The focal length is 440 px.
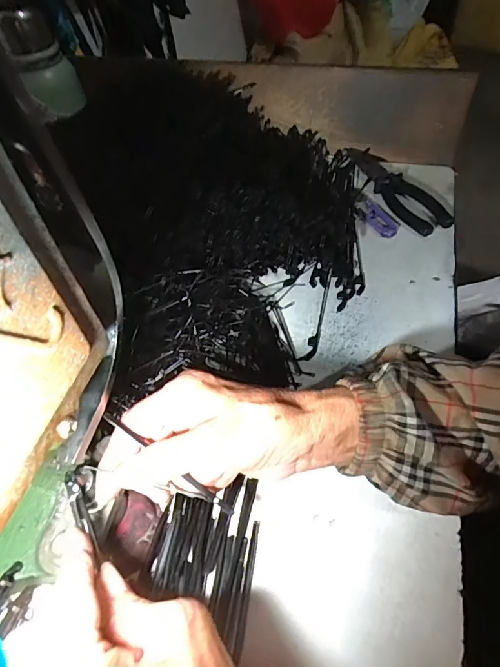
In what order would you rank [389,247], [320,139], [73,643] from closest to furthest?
[73,643] → [389,247] → [320,139]

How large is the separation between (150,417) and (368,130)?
1.639 feet

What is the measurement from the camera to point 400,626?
0.25m

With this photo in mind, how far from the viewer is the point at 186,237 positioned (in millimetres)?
403

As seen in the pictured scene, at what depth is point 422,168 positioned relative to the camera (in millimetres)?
531

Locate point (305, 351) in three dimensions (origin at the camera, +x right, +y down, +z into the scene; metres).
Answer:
(0.049, 0.016, 0.379)

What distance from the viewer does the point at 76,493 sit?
0.25 meters

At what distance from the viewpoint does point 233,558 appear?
28.5cm

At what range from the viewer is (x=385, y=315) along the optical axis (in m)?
0.39

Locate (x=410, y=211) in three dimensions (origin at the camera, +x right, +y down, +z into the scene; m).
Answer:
(0.184, -0.140, 0.481)

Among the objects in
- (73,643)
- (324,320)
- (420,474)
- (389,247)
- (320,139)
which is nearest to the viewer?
(73,643)

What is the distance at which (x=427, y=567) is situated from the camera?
0.27 metres

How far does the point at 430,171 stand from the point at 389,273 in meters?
0.19

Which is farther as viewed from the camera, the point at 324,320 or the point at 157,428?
the point at 324,320

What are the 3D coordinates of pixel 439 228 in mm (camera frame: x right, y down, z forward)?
(208, -115, 460)

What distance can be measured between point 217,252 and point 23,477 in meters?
0.28

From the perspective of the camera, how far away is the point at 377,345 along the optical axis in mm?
374

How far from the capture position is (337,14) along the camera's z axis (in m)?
1.36

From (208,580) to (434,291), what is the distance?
0.31 m

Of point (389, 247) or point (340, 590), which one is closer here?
point (340, 590)

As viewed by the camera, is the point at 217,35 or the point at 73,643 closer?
the point at 73,643

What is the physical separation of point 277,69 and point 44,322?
1.595ft

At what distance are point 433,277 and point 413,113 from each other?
0.806 ft
